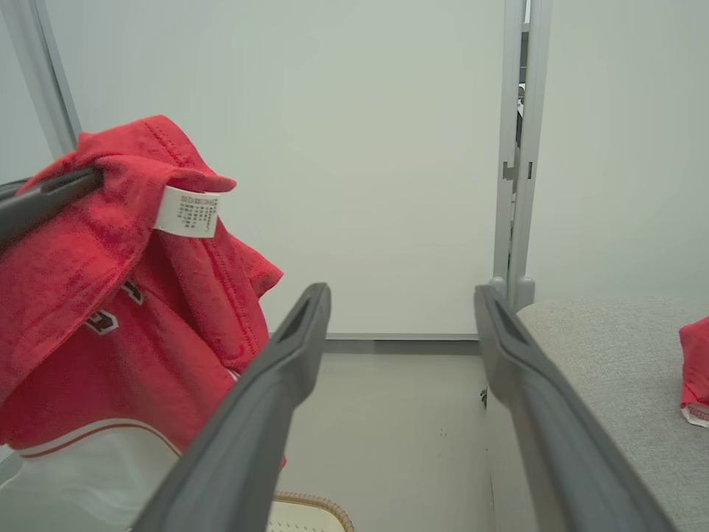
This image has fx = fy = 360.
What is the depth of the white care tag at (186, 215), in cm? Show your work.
Physical span: about 2.5 cm
Edges: (182, 237), (192, 192)
Span in pixels = sqrt((192 - 182)^2 + (237 - 192)^2) = 46 px
Distance from the camera = focal length * physical span / span in pixels = 360 * 2.5 / 46 = 19.6 cm
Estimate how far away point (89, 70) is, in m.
0.762
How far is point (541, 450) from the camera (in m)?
0.064
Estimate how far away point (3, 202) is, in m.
0.166
